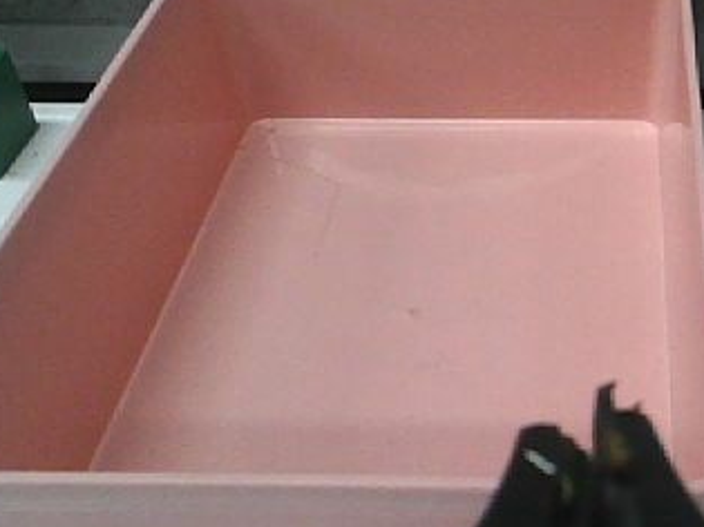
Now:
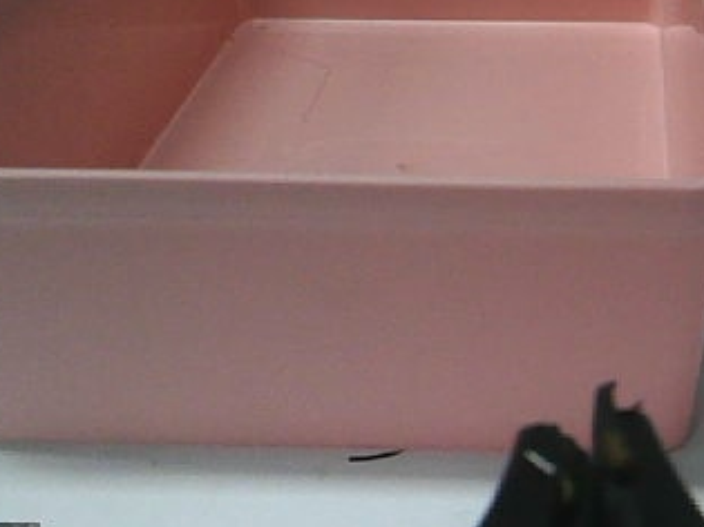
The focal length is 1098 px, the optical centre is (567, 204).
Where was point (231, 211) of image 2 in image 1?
[263, 505]
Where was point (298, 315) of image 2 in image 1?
out of view
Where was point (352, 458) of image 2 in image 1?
out of view
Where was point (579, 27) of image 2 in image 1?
[579, 126]
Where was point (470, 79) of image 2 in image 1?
[474, 194]
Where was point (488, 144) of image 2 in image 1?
[493, 278]
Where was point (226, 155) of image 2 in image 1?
[244, 295]
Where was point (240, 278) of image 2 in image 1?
out of view
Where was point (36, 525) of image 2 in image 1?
out of view
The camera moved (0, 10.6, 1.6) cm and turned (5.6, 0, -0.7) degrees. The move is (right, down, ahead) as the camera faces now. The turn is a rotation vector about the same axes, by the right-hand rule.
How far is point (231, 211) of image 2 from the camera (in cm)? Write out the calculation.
Same point in image 1: (263, 505)
Lens distortion: small
Corrected for the turn = (263, 505) rotated by (-5.6, 0, 0.7) degrees = (249, 620)
Shift in y = 620 - 211 = 409 px
Pixels from centre = 620 - 204 = 416 px
Depth = (focal length · move down - pixels from centre · move ahead) / shift = (1098 · 10.6 - 416 · 1.6) / 409 = (11638.8 - 665.6) / 409 = 10973.2 / 409 = 26.8 cm
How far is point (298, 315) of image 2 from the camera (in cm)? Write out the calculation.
Same point in image 1: out of view, so can't triangulate
Depth ≈ 29.2 cm
